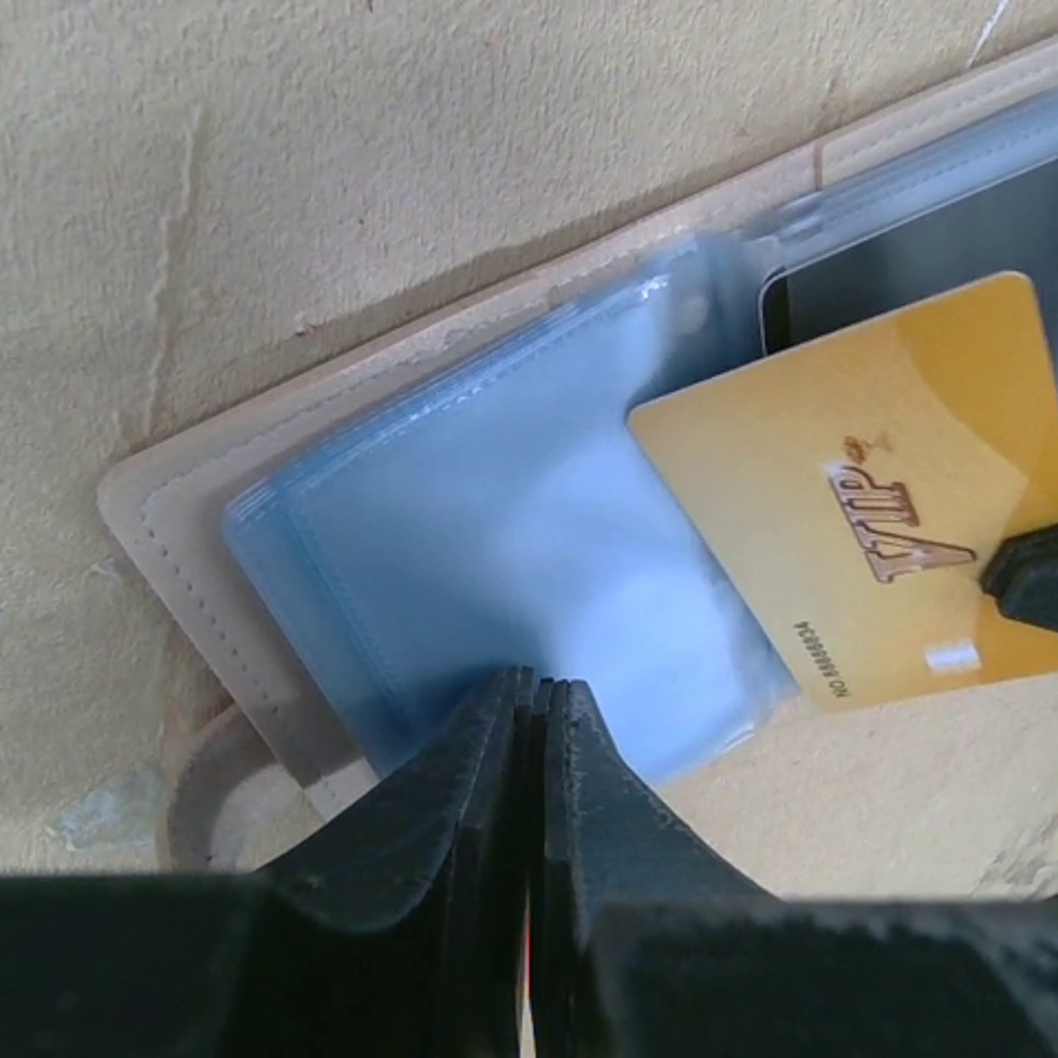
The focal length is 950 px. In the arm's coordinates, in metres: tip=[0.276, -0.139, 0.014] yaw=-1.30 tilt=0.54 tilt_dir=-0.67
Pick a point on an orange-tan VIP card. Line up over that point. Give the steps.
Orange-tan VIP card: at (865, 452)
Going straight down, the gripper lands at: (510, 652)
Gap right in the image: about 0.046 m
Gap up in the image: about 0.038 m
Image right, in the arm's axes = (cos(yaw), sin(yaw)) = (cos(-1.30), sin(-1.30)) = (0.267, -0.964)
Image up, in the arm's axes = (-sin(yaw), cos(yaw)) = (0.964, 0.267)
Move = gap right * image right + gap up * image up = 0.046 * (0.267, -0.964) + 0.038 * (0.964, 0.267) = (0.049, -0.034) m
New position = tip + move = (0.276, -0.139) + (0.049, -0.034) = (0.325, -0.173) m
Distance to move = sqrt(0.049^2 + (-0.034)^2) = 0.060 m
Lined up to begin with (within 0.02 m)? 0.060 >= 0.02, so no
